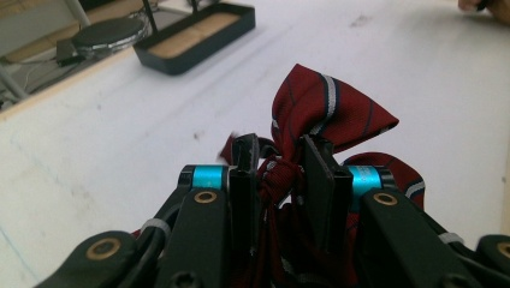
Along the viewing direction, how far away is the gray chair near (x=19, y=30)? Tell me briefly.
143.0 cm.
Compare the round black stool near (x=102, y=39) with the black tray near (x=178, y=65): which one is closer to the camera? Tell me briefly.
The black tray is closest.
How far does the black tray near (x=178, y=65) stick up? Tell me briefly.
I'd say 3.1 cm.
